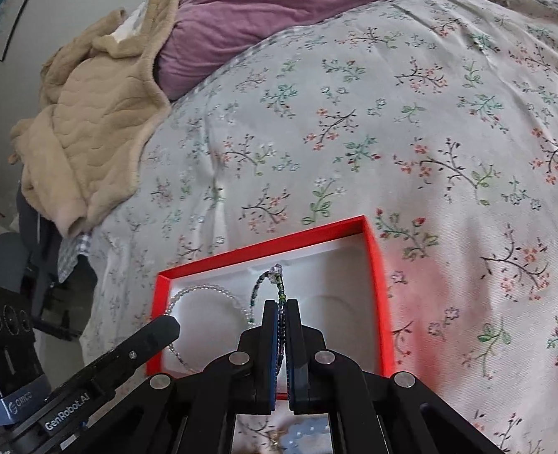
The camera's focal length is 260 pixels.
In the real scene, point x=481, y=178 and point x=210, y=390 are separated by 0.205m, point to point.
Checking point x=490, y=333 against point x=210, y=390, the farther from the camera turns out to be point x=490, y=333.
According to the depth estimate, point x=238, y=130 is 0.298m from the camera.
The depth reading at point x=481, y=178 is 0.142m.
